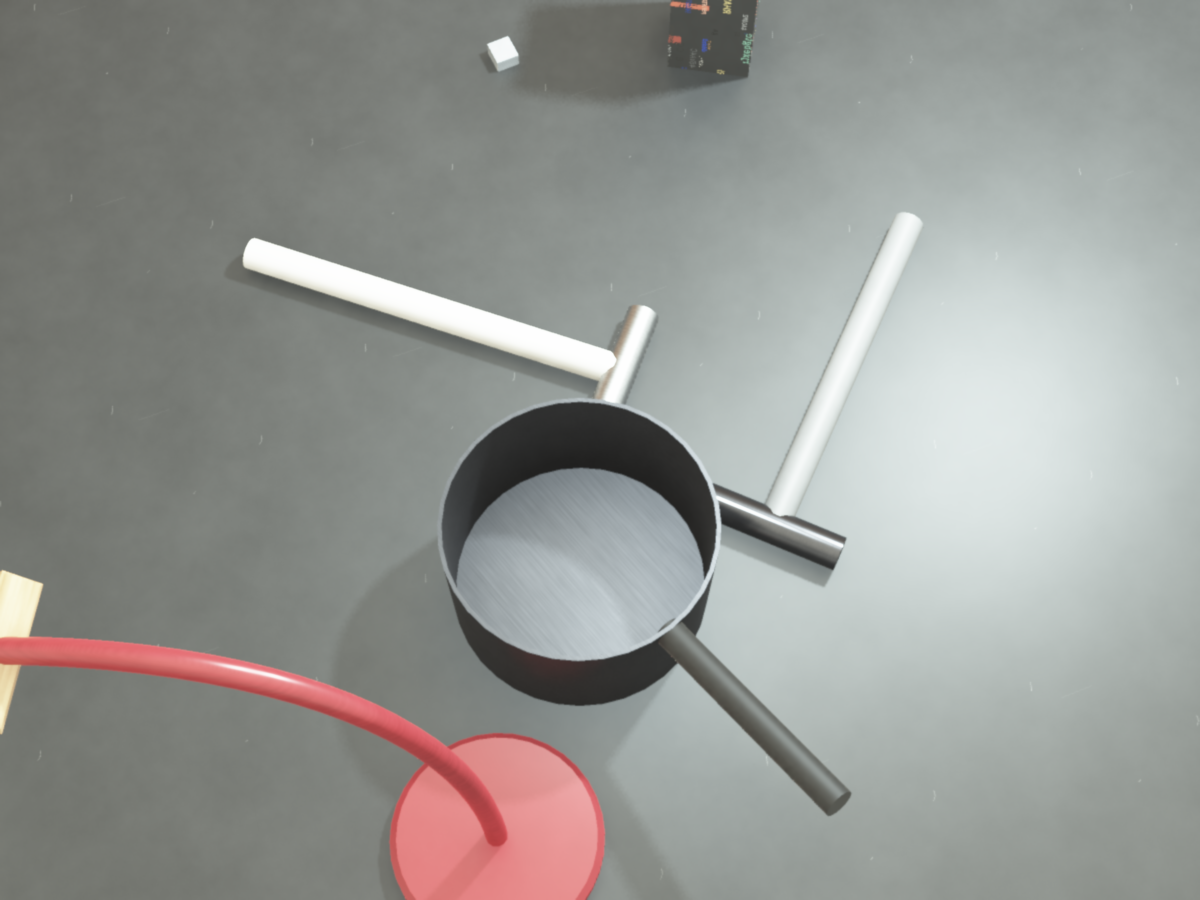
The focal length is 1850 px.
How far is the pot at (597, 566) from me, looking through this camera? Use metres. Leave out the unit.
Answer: 1.41
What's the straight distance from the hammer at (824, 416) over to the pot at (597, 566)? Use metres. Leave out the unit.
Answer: 0.21
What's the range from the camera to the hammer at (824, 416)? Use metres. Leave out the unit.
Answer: 1.44
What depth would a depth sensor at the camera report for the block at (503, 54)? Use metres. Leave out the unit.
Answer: 1.59
